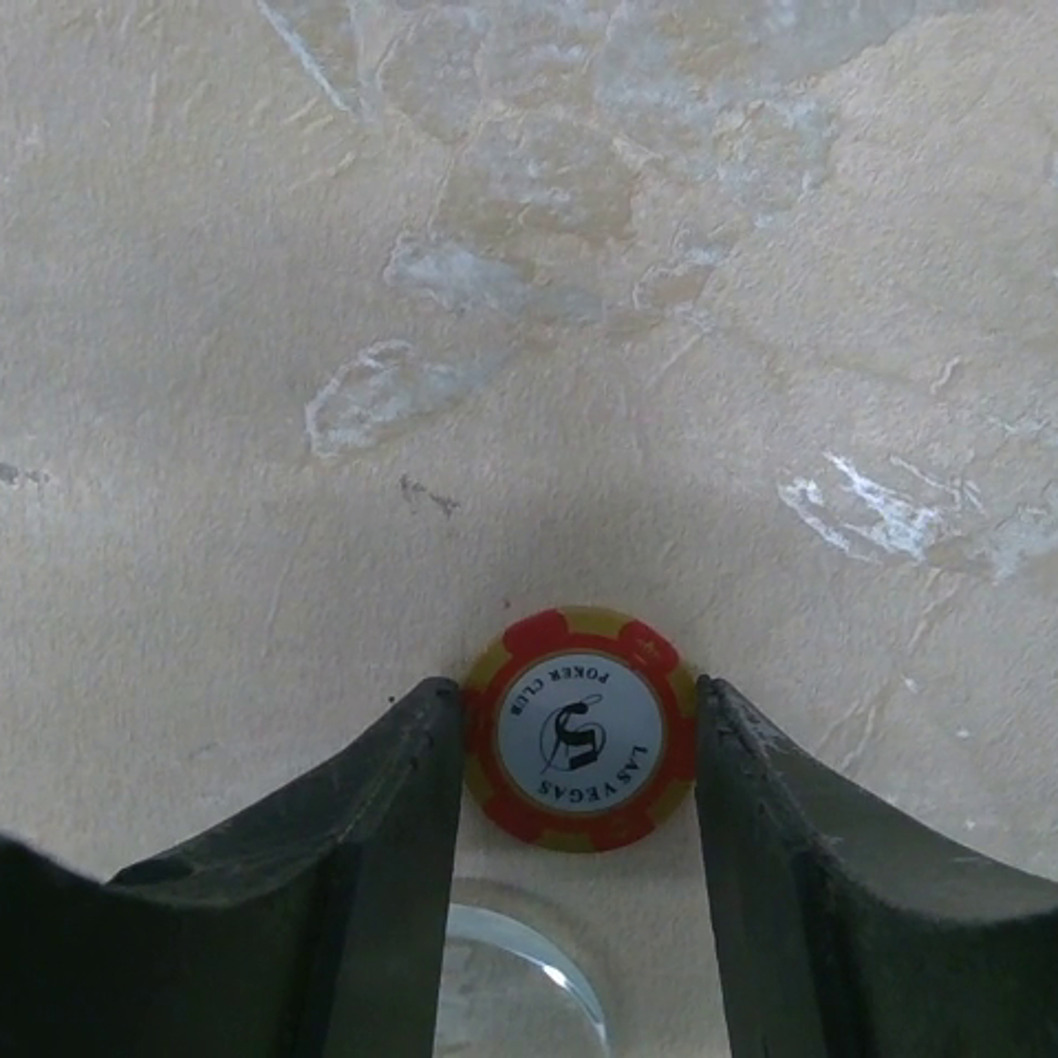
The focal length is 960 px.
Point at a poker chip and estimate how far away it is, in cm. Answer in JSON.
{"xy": [578, 684], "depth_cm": 14.8}
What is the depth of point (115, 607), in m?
0.15
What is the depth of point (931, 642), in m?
0.15
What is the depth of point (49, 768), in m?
0.15
